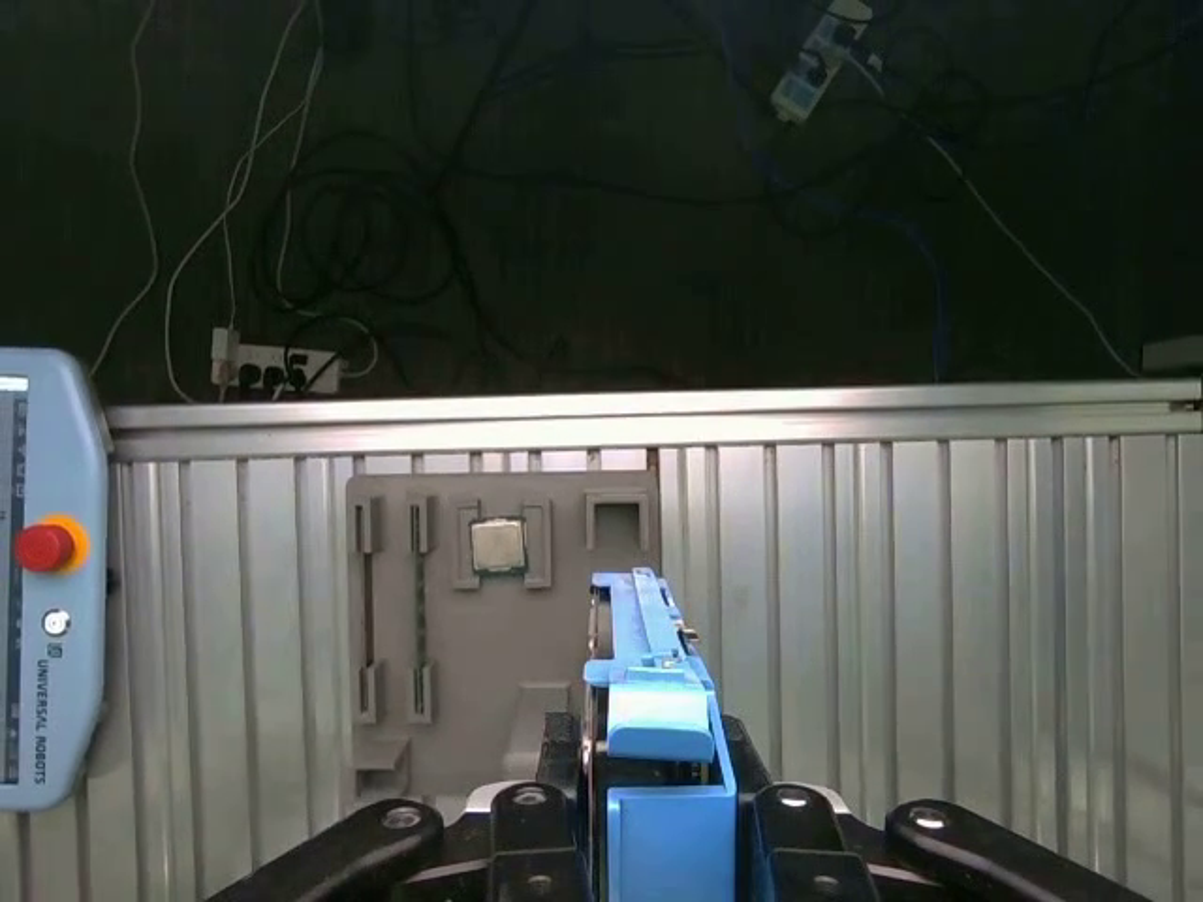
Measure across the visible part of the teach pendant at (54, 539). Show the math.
Actual span: about 29.1 cm
Endpoints: (54, 350), (54, 805)
Apparent span = 805 - 350 = 455 px
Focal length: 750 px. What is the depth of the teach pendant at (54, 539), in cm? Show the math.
Depth = focal length * actual span / apparent span = 750 * 29.1 / 455 = 48.0 cm
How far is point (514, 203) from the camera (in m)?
1.326
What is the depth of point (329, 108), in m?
1.320
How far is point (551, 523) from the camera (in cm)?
49.6
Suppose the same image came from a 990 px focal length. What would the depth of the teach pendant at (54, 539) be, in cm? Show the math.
Depth = focal length * actual span / apparent span = 990 * 29.1 / 455 = 63.3 cm
